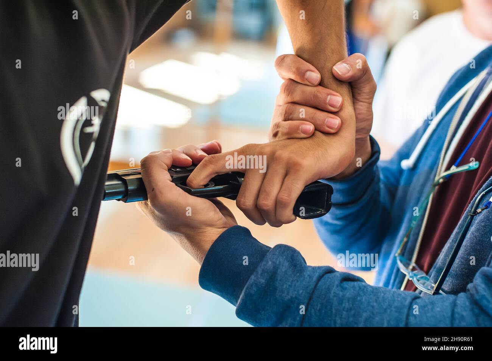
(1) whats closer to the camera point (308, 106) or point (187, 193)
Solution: Point (187, 193)
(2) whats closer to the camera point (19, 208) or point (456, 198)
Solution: Point (19, 208)
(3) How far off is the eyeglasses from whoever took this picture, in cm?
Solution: 79.3 centimeters
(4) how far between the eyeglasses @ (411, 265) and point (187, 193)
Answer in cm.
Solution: 27.8 centimeters
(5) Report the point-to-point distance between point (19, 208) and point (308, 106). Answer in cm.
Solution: 36.2 centimeters
